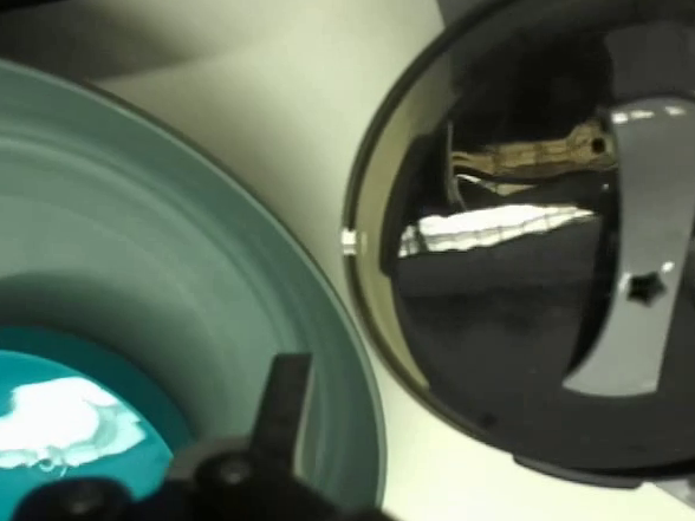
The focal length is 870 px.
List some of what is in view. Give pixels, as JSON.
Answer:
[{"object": "lid", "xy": [491, 340]}]

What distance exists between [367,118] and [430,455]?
0.12 meters

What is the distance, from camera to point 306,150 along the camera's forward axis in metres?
0.26

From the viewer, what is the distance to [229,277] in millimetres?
273

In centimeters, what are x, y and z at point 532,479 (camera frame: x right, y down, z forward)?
(6.6, 7.8, 30.7)

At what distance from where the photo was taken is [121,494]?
111mm

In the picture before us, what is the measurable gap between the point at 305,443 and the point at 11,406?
101mm

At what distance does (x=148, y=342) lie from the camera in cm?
28.9

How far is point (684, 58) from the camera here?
0.15 meters

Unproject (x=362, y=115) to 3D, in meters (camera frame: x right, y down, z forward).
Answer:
(0.004, -0.042, 0.251)

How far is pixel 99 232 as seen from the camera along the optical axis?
0.27 m

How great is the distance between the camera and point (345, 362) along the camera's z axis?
258 mm

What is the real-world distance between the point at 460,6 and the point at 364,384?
0.13m

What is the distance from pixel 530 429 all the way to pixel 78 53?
0.16 meters

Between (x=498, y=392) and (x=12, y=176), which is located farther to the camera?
(x=12, y=176)

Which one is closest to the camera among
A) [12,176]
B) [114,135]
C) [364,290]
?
[364,290]

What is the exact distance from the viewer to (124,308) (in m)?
0.28

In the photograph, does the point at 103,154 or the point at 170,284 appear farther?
the point at 170,284
